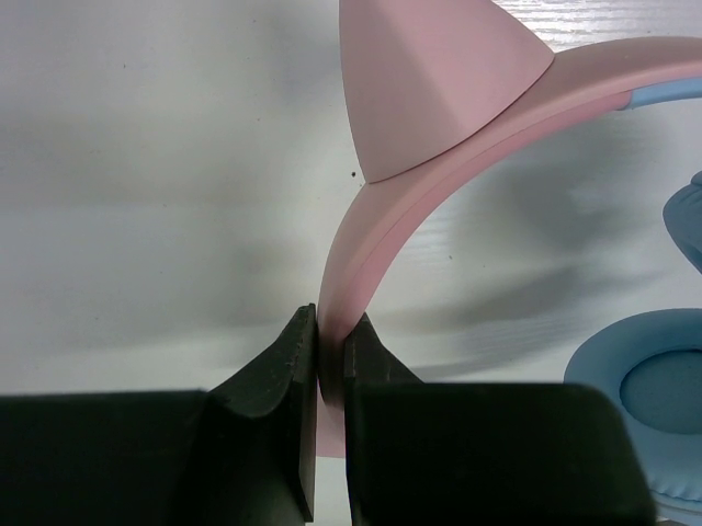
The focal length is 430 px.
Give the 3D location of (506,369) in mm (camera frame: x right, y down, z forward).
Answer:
(89, 63, 252)

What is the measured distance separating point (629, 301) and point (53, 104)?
28.8 cm

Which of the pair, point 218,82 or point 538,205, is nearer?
point 218,82

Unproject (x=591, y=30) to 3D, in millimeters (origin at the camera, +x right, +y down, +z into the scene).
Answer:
(93, -92, 168)

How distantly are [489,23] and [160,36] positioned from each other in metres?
0.118

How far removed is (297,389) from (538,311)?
0.624 ft

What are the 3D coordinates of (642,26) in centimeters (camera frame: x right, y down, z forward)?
(11.5, -9.5, 17.0)

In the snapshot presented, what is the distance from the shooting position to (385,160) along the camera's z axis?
0.103 metres

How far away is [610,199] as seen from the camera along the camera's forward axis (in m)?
0.206

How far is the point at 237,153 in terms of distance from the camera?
173 mm

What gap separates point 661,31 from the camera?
17.2 centimetres

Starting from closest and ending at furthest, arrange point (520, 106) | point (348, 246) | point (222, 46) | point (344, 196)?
1. point (520, 106)
2. point (348, 246)
3. point (222, 46)
4. point (344, 196)

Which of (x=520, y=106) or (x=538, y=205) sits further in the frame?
(x=538, y=205)

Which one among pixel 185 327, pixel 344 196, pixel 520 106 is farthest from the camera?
pixel 185 327

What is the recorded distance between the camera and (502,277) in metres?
0.220

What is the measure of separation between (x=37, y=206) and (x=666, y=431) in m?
0.252

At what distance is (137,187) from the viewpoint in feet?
0.571

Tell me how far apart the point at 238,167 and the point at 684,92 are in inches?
5.72

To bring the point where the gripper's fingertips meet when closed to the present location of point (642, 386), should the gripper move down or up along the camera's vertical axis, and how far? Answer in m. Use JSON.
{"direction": "down", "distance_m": 0.028}

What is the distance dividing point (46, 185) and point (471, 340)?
212 mm

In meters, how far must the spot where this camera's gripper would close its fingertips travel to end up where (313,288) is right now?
0.061

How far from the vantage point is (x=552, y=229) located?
210 millimetres

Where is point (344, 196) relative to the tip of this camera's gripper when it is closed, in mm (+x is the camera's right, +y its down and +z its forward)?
(2, -48, 39)

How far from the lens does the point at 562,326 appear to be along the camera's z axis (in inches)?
9.49

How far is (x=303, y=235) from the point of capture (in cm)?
19.4

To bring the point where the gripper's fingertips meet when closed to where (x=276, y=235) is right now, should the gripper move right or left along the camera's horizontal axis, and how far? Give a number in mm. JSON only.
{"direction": "left", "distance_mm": 28}

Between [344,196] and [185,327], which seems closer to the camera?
[344,196]
